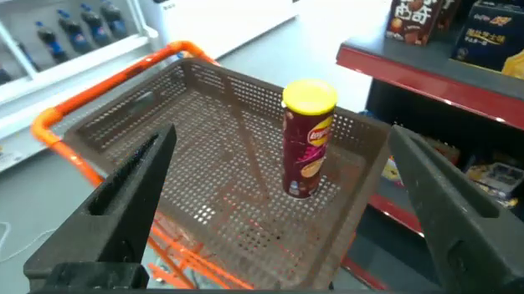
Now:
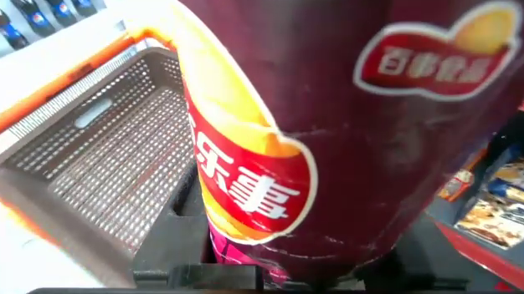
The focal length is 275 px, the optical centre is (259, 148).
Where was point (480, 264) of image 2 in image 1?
hidden
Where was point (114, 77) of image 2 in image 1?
[158, 77]
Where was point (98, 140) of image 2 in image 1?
[141, 124]
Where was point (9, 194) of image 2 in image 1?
[81, 151]
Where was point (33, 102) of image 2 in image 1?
[98, 90]
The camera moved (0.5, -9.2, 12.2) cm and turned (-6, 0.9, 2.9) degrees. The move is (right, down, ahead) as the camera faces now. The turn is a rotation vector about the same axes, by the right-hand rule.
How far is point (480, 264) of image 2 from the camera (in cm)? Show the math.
Match in image 1: hidden, so can't triangulate
Estimated depth: about 59.3 cm
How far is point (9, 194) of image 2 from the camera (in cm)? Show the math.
Match in image 1: (81, 151)
Lens distortion: small
Without the rotation = (81, 151) rotated by (6, -0.9, -2.9) degrees = (74, 131)
Shift in x = 74 - 9 = 65 px
Pixels from centre = 74 - 259 = -185 px
Depth = (focal length * move right - pixels from centre * move ahead) / shift = (275 * 0.5 - (-185) * 12.2) / 65 = (137.5 - (-2257)) / 65 = 2394.5 / 65 = 36.8 cm
